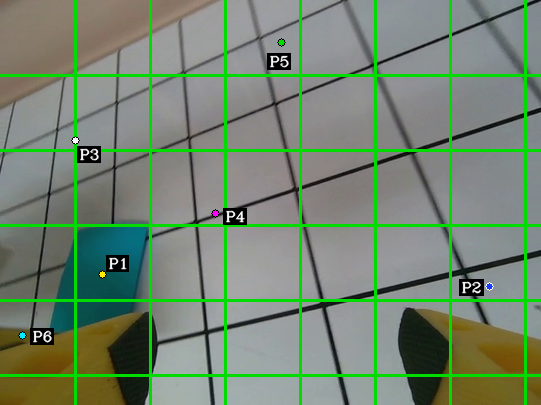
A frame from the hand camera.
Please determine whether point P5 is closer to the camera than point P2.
No.
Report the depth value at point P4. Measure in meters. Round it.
0.31 m or so.
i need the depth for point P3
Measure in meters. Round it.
Roughly 0.43 m from the viewpoint.
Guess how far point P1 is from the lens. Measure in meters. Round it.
I'd estimate 0.33 m.
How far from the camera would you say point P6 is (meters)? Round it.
Around 0.25 m.
